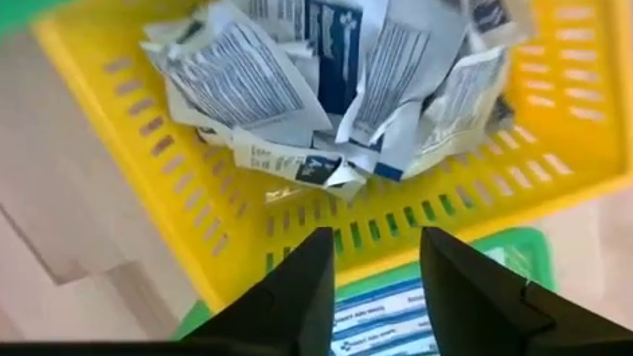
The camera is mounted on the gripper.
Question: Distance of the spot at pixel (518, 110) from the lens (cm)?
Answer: 17.6 centimetres

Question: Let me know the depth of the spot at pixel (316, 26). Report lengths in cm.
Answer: 12.1 centimetres

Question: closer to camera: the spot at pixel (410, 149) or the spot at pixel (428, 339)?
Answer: The spot at pixel (410, 149)

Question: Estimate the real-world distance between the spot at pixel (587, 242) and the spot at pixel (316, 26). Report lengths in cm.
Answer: 18.2 centimetres

